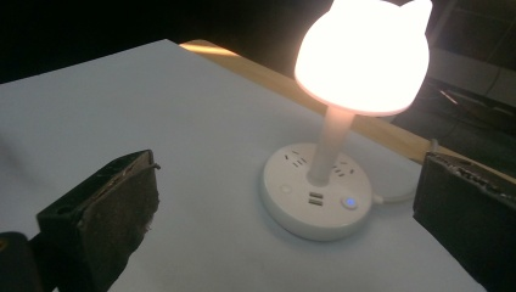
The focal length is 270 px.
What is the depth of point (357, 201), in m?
0.259
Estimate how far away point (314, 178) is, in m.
0.266
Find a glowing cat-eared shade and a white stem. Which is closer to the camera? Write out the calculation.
Glowing cat-eared shade: pixel (363, 63), depth: about 16.6 cm
White stem: pixel (338, 117), depth: about 21.4 cm
Depths: 16.6 < 21.4
Closer: glowing cat-eared shade
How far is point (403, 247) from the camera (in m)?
0.259
